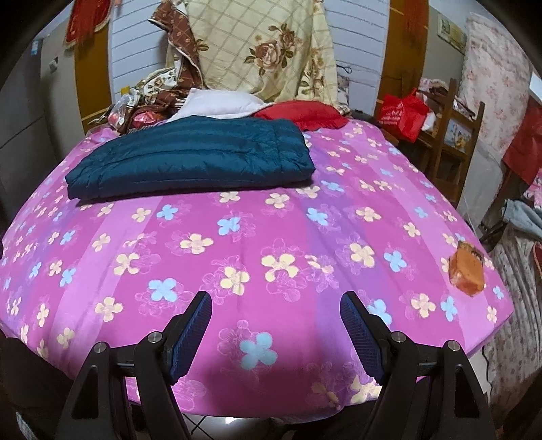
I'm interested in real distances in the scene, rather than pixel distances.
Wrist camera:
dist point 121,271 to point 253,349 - 20.1 cm
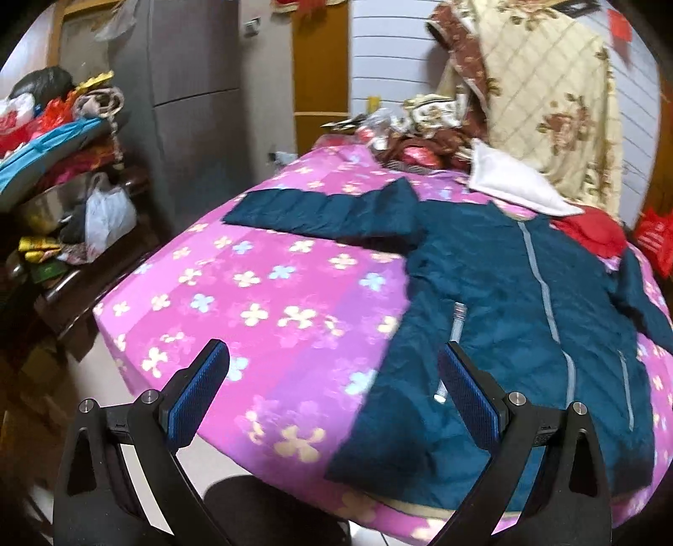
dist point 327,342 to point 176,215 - 104.9 cm
